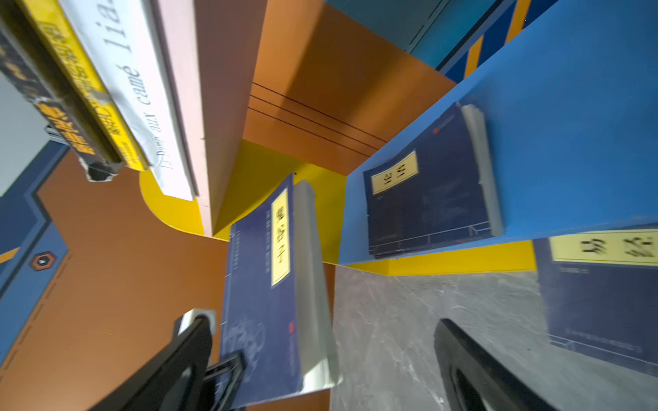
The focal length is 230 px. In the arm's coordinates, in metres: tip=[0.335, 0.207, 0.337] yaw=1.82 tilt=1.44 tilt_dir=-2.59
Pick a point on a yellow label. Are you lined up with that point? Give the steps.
Yellow label: pixel (387, 178)
Going straight down, the gripper lands at: (579, 367)
Error right in the picture ≈ -0.075 m
Error up in the picture ≈ 0.236 m
Picture right, in the arm's axes = (cos(yaw), sin(yaw)) = (cos(1.82), sin(1.82)) = (-0.247, 0.969)
Picture up, in the arm's axes = (-sin(yaw), cos(yaw)) = (-0.969, -0.247)
Move = error right · picture right + error up · picture up = -0.075 · (-0.247, 0.969) + 0.236 · (-0.969, -0.247) = (-0.210, -0.131) m
Goal = tip + move = (0.335, 0.207) + (-0.210, -0.131) = (0.125, 0.076) m
Length of the move = √((-0.210)² + (-0.131)²) = 0.248 m
Lined up (within 0.02 m)? 0.248 ≥ 0.02, so no
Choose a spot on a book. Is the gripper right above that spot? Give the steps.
Book: pixel (430, 191)
Going straight down, the gripper lands at: (579, 367)
Error right in the picture ≈ -0.023 m
Error up in the picture ≈ 0.160 m
Picture right, in the arm's axes = (cos(yaw), sin(yaw)) = (cos(1.82), sin(1.82)) = (-0.247, 0.969)
Picture up, in the arm's axes = (-sin(yaw), cos(yaw)) = (-0.969, -0.247)
Move = error right · picture right + error up · picture up = -0.023 · (-0.247, 0.969) + 0.160 · (-0.969, -0.247) = (-0.149, -0.062) m
Goal = tip + move = (0.335, 0.207) + (-0.149, -0.062) = (0.186, 0.145) m
Length of the move = √((-0.149)² + (-0.062)²) = 0.161 m
Lined up (within 0.02 m)? 0.161 ≥ 0.02, so no
